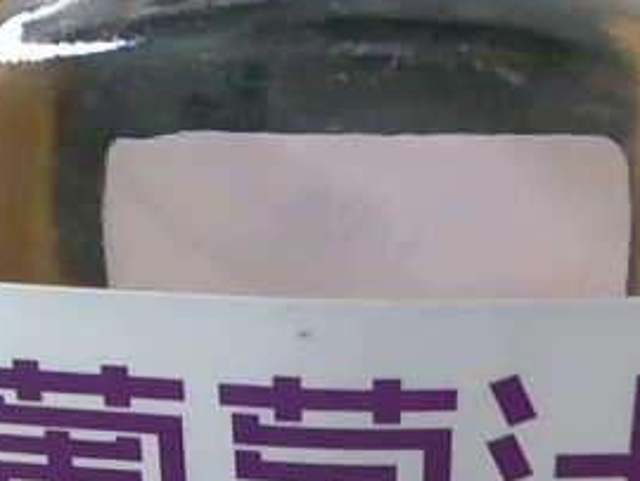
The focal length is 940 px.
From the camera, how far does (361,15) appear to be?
0.055m

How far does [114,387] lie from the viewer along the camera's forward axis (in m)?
0.058

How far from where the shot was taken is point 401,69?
0.054 meters

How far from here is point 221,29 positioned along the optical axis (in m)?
0.056

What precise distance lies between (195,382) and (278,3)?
24 millimetres

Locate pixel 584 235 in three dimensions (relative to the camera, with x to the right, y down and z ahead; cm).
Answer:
(1.6, 0.0, 5.4)

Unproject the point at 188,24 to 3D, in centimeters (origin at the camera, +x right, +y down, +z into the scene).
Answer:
(-0.8, -1.3, 5.6)

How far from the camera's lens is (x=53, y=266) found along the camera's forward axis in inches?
2.27

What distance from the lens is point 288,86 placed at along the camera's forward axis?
54 mm

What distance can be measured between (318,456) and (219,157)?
1.9 cm

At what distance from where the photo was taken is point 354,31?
55mm

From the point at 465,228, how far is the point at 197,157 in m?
0.016

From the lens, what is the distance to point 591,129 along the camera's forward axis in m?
0.054

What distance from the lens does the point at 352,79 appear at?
0.054 metres

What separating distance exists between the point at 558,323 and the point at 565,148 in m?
0.010

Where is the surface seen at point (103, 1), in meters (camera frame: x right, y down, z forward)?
(-0.014, -0.015, 0.060)

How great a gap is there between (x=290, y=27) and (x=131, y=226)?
1.5 centimetres
